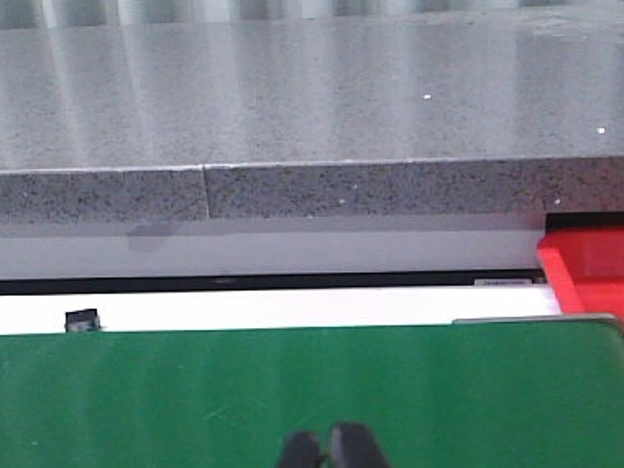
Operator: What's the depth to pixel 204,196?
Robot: 21.0 inches.
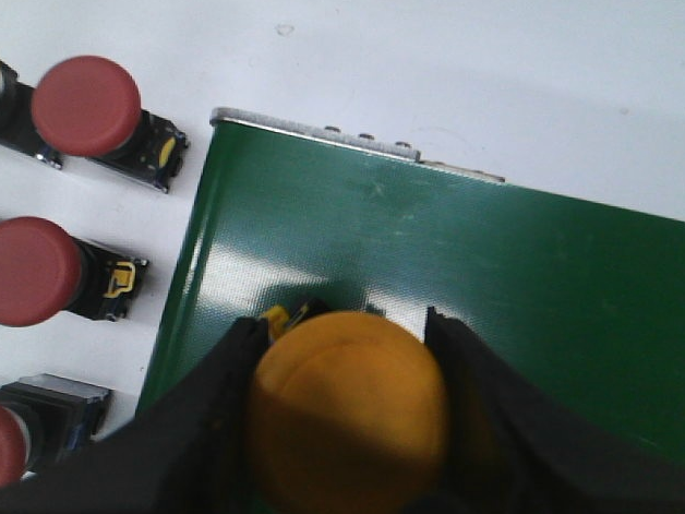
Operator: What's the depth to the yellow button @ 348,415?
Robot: 3.9 inches.
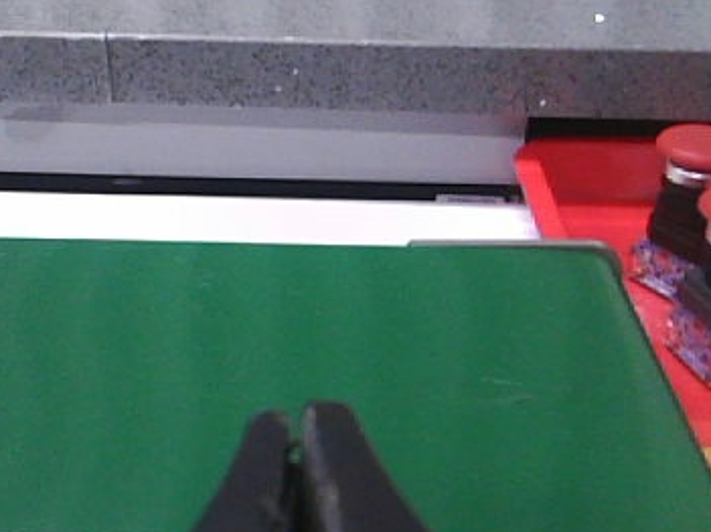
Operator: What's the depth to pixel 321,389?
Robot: 12.0 inches.
